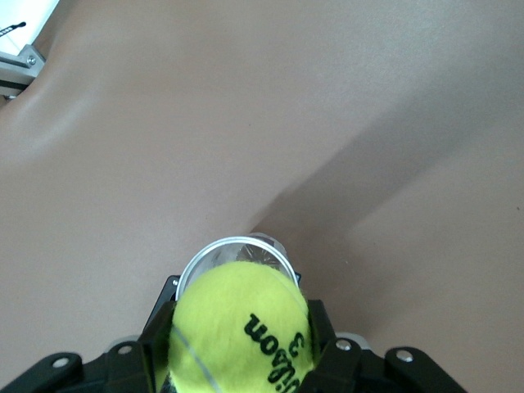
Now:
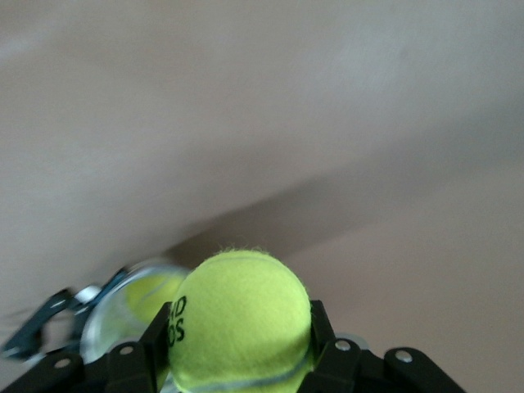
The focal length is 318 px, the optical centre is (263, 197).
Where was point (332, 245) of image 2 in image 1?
[426, 178]
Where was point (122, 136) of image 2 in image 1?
[186, 148]
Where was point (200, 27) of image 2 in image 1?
[222, 22]
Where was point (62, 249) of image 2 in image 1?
[165, 275]
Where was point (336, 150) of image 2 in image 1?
[391, 78]
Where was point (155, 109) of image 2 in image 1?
[207, 111]
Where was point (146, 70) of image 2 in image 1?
[189, 80]
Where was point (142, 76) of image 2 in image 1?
[187, 87]
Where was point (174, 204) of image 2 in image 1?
[252, 194]
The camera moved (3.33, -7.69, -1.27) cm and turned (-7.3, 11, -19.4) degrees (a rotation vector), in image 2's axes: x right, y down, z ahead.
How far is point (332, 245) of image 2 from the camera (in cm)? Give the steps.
Match in image 1: (426, 178)
Lens distortion: small
Corrected for the turn = (426, 178) rotated by (7.3, -11, 19.4) degrees = (360, 182)
Shift in y = 182 - 245 = -63 px
Pixels from centre = 182 - 197 = -15 px
Depth = (focal length * move down - pixels from centre * move ahead) / shift = (318 * (-7.69) - (-15) * (-1.27)) / (-63) = (-2445.42 - 19.05) / (-63) = -2464.47 / (-63) = 39.1 cm
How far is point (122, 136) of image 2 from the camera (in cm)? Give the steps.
Match in image 1: (186, 148)
Lens distortion: small
Corrected for the turn = (186, 148) rotated by (7.3, -11, 19.4) degrees = (145, 65)
Shift in y = 65 - 136 = -71 px
Pixels from centre = 65 - 197 = -132 px
Depth = (focal length * move down - pixels from centre * move ahead) / shift = (318 * (-7.69) - (-132) * (-1.27)) / (-71) = (-2445.42 - 167.64) / (-71) = -2613.06 / (-71) = 36.8 cm
